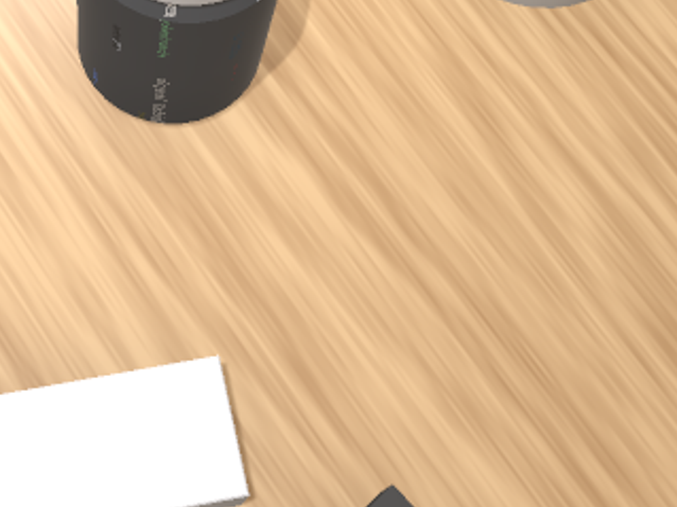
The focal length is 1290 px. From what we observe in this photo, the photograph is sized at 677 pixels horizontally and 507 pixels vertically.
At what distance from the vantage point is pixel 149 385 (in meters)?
0.471

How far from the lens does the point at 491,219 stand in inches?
21.54

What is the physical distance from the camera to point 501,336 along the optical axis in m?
0.532

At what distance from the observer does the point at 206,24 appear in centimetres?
45.1

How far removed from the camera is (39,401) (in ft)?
1.512

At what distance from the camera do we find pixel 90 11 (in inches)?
18.62

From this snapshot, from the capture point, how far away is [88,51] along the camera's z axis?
19.92 inches
